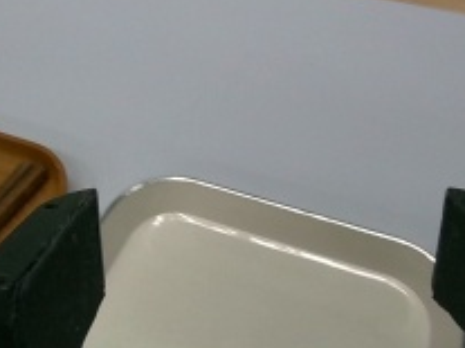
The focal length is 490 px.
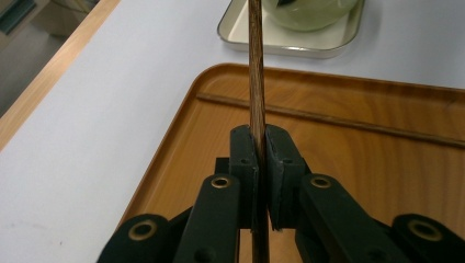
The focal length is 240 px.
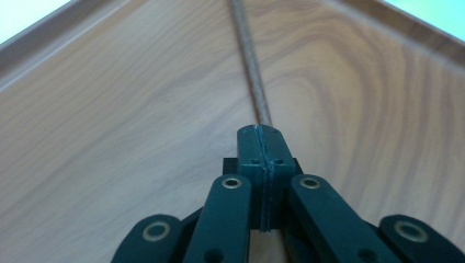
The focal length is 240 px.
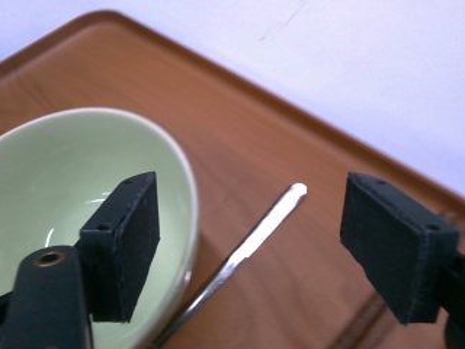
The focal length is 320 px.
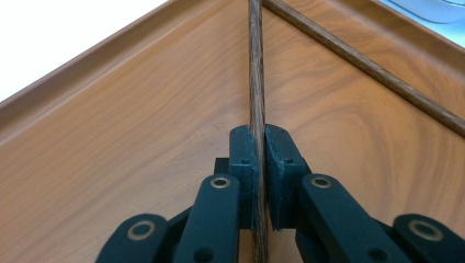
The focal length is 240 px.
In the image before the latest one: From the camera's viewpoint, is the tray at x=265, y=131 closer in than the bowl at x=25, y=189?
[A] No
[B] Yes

[A]

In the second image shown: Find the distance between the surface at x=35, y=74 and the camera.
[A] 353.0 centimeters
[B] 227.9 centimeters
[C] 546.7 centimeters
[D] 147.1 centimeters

[D]

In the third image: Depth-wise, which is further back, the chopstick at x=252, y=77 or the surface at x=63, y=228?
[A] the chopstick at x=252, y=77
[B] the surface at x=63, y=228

[A]

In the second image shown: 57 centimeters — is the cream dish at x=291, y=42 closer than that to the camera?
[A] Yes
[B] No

[A]

